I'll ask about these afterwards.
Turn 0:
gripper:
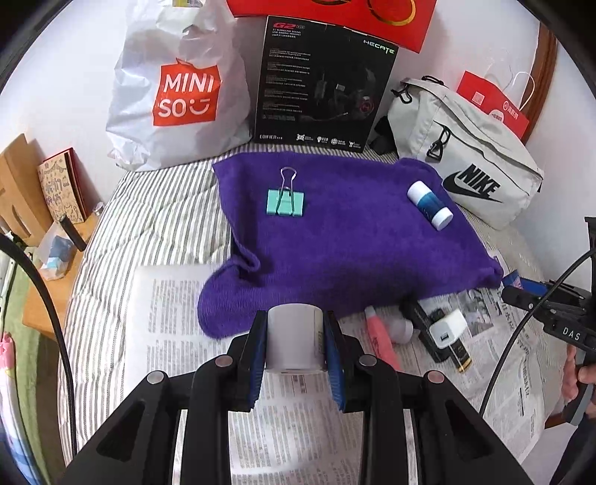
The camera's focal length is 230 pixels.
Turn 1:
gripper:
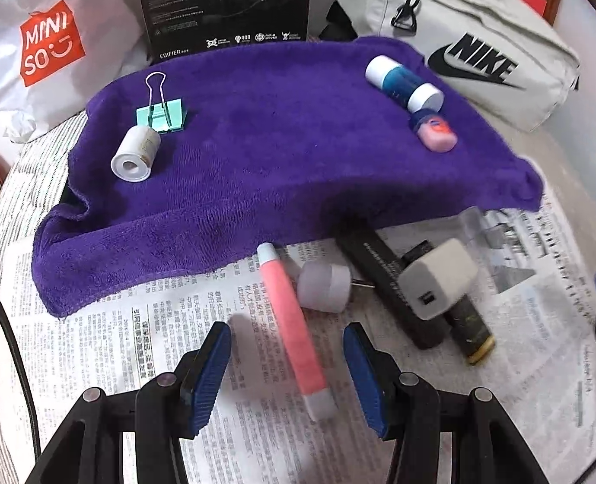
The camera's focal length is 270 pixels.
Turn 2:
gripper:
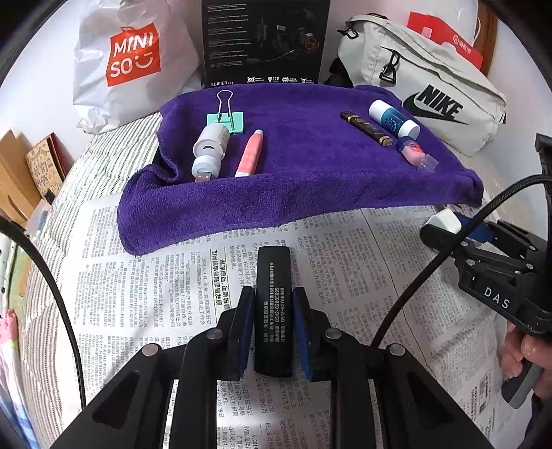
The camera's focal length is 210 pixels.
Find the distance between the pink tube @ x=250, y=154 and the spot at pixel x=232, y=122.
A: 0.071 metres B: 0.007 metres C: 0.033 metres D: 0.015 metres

A: 0.071 metres

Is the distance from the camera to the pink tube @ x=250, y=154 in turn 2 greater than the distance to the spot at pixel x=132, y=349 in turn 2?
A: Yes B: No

A: Yes

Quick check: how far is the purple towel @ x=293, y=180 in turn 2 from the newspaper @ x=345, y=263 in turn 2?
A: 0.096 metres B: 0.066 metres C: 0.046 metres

B: 0.066 metres

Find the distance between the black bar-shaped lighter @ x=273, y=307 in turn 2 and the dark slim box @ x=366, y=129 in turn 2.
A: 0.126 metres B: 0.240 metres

B: 0.240 metres

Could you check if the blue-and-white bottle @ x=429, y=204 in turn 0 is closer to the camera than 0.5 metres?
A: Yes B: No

A: Yes

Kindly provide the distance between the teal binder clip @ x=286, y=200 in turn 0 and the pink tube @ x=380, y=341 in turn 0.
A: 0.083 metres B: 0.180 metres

B: 0.180 metres

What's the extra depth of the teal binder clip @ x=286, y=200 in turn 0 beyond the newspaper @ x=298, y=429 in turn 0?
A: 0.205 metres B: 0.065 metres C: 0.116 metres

C: 0.116 metres

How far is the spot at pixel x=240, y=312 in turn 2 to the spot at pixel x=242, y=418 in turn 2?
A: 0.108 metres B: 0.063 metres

B: 0.063 metres

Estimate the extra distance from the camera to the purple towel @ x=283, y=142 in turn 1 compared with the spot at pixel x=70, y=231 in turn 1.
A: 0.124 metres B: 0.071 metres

B: 0.071 metres

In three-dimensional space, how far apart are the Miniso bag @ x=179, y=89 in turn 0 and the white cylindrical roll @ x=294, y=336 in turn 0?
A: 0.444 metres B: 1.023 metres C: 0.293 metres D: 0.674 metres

C: 0.293 metres

